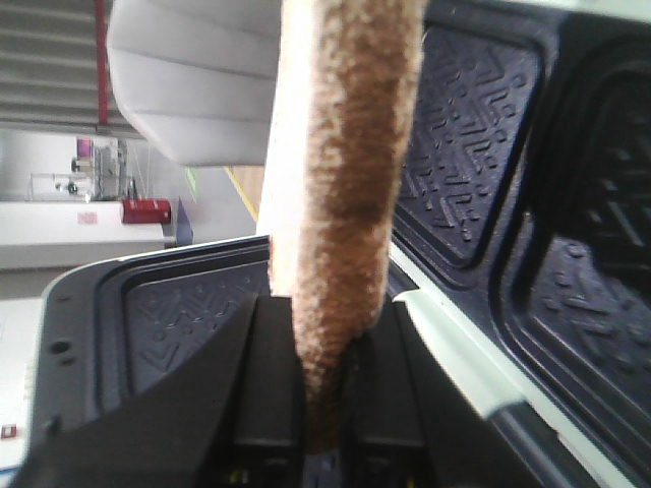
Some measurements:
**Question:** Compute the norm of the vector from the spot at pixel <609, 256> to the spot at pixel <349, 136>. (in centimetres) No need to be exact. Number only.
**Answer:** 14

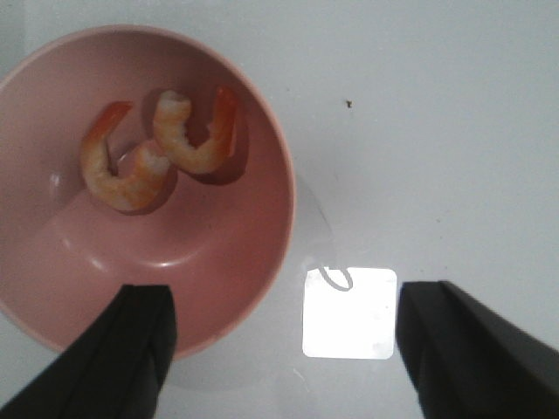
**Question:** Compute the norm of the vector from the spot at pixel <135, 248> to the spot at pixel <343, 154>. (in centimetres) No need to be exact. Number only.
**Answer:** 12

